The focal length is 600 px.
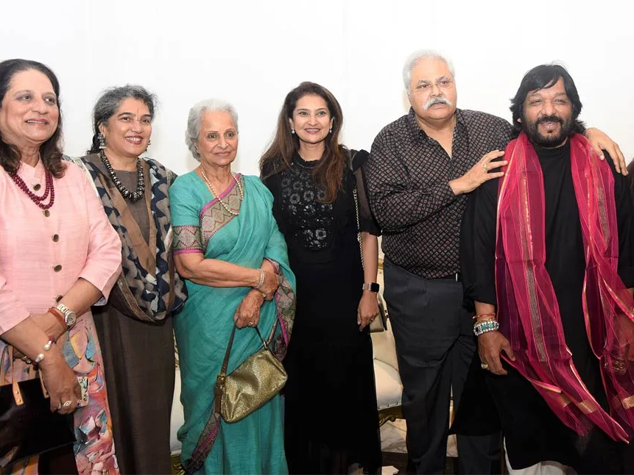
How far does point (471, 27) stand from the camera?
3.84 meters

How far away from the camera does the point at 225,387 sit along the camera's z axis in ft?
8.02

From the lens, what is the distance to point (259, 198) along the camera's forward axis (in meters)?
2.58

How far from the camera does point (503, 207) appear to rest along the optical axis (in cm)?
222

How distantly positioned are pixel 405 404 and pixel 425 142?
113 centimetres

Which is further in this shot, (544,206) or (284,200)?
(284,200)

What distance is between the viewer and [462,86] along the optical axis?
12.8 feet

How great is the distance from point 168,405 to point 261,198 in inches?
37.2

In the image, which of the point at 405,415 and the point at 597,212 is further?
the point at 405,415

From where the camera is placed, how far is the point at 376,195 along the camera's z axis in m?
2.53

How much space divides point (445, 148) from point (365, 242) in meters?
0.55

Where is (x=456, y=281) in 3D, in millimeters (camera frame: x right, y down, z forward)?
(579, 185, 2475)

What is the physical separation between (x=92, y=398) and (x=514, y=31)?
325cm

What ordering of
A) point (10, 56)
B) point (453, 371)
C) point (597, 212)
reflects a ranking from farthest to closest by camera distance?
point (10, 56) → point (453, 371) → point (597, 212)

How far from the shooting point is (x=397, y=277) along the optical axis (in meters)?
2.59

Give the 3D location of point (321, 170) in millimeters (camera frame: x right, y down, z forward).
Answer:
(21, -287, 2604)

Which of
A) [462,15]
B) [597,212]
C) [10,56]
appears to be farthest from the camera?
[462,15]

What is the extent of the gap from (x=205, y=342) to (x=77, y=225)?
71 cm

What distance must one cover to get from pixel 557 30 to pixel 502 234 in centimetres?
222

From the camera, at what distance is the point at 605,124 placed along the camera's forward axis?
3.83 m

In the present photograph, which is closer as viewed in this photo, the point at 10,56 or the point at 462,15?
the point at 10,56

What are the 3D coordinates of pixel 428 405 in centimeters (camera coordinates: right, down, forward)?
(47, 71, 252)

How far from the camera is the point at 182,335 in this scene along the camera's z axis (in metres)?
2.59
